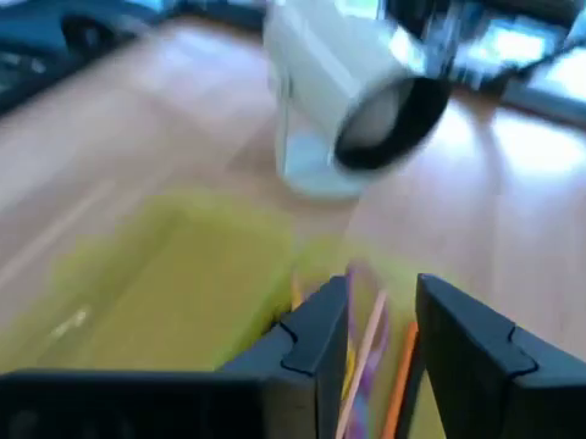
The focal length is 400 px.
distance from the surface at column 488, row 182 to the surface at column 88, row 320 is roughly 408 millimeters
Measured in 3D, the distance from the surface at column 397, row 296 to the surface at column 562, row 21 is 746 millimeters.
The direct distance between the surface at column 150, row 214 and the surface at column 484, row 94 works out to 490 millimeters.
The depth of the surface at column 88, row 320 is 298 millimeters.
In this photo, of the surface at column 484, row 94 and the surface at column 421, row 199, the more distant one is the surface at column 484, row 94.
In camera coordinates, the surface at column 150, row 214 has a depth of 371 millimeters.
